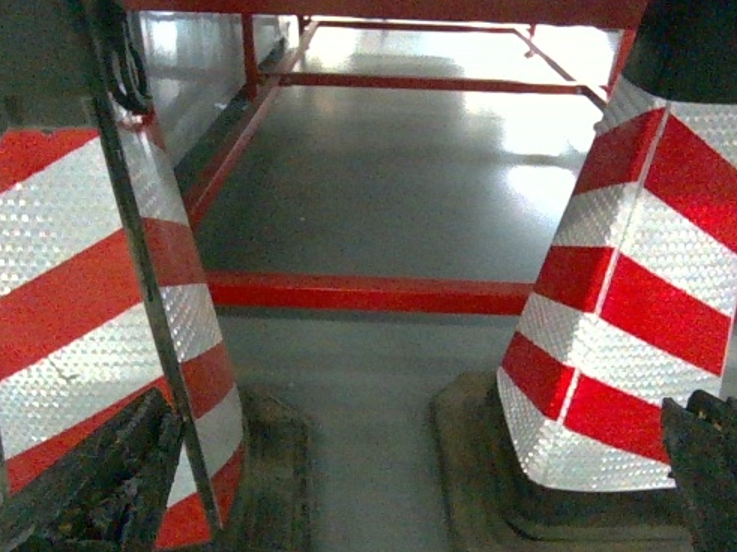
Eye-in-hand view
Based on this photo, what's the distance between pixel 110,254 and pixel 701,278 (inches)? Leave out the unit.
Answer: 19.8
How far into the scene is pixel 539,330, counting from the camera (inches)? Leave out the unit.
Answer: 26.0
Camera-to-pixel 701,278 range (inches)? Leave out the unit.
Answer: 21.6
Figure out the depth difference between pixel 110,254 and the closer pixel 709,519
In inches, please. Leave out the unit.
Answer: 13.5
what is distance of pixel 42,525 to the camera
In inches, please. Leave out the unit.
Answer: 2.7
